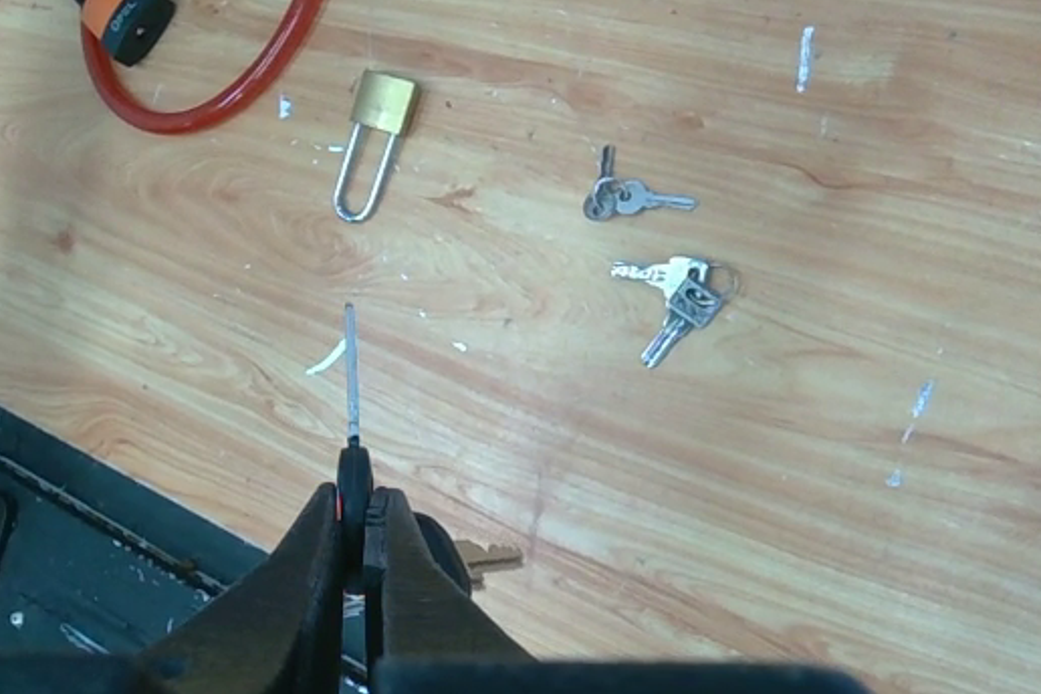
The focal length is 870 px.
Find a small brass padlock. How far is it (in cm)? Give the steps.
Position in the image: (386, 95)
Edge pixels: (345, 220), (393, 77)
Apparent size = √((393 - 345)² + (220 - 77)²) = 151 px
Real size ≈ 7.3 cm
Distance = focal length · real size / apparent size = 870 · 7.3 / 151 = 42.1 cm
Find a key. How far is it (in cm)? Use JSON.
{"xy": [636, 198], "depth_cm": 37.5}
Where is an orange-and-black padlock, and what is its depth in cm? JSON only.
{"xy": [126, 7], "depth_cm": 48.6}
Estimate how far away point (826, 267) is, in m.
0.343
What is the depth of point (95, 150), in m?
0.526
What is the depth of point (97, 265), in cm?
52.3
